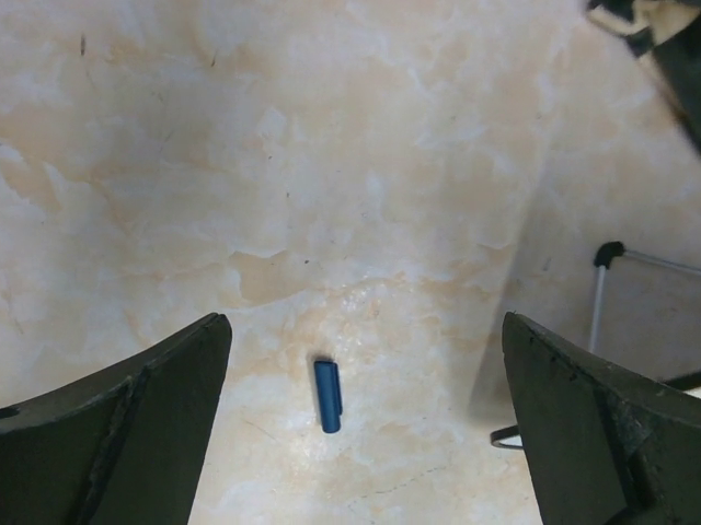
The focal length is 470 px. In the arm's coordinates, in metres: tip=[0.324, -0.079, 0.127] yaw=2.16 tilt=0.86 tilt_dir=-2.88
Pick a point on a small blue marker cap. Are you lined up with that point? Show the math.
Small blue marker cap: pixel (329, 395)
Spot straight below the gripper: (287, 284)
Error right in the image ≈ 0.021 m
Error up in the image ≈ -0.062 m
Image right, in the arm's axes = (cos(yaw), sin(yaw)) = (cos(2.16), sin(2.16)) = (-0.556, 0.831)
Image up, in the arm's axes = (-sin(yaw), cos(yaw)) = (-0.831, -0.556)
Move = error right × image right + error up × image up = 0.021 × (-0.556, 0.831) + (-0.062) × (-0.831, -0.556) = (0.040, 0.052) m
Goal = tip + move = (0.324, -0.079) + (0.040, 0.052) = (0.364, -0.027) m
Length of the move = √(0.040² + 0.052²) = 0.066 m
Lined up (within 0.02 m)? 0.066 ≥ 0.02, so no
